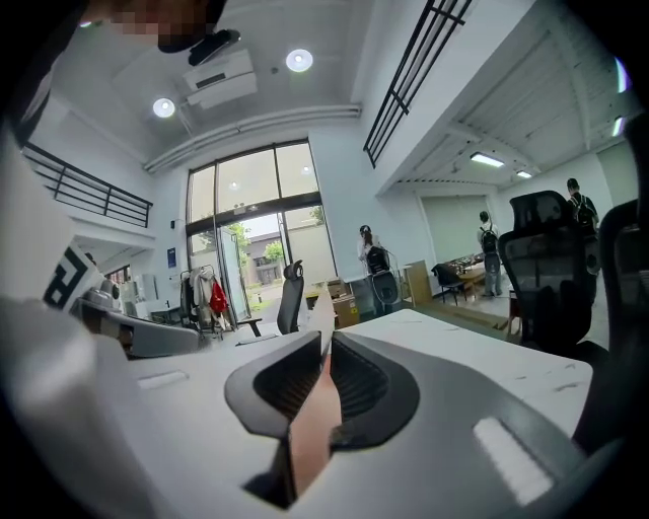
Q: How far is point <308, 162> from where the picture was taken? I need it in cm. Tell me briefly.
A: The distance between the lens and point <308, 162> is 335.2 cm.
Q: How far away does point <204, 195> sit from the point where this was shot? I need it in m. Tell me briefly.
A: From the viewpoint of this photo, point <204, 195> is 3.110 m away.
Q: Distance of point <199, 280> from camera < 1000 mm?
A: nope
